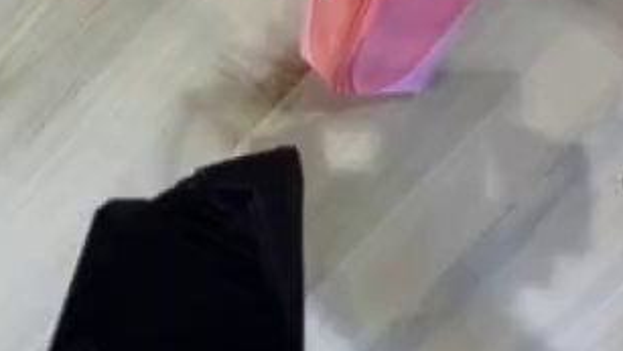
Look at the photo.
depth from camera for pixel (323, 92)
43.5 centimetres.
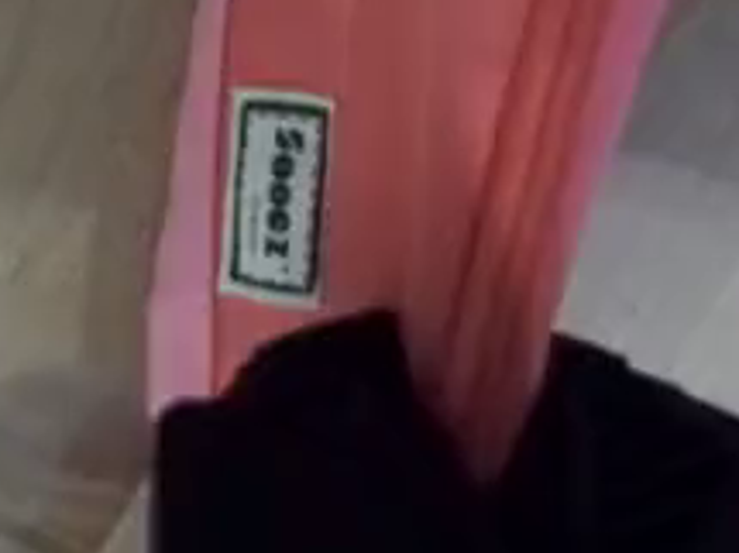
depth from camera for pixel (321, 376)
17.3 centimetres.
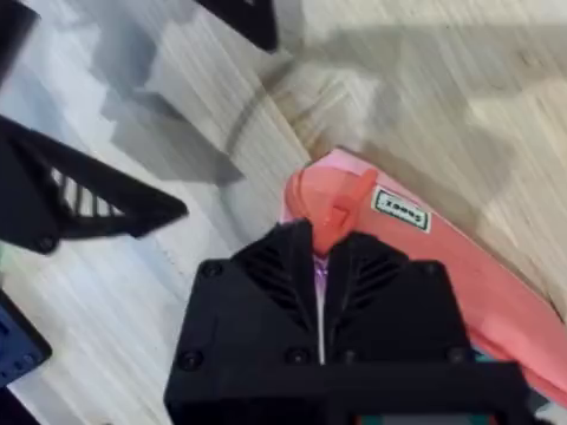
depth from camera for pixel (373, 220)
21.4 centimetres.
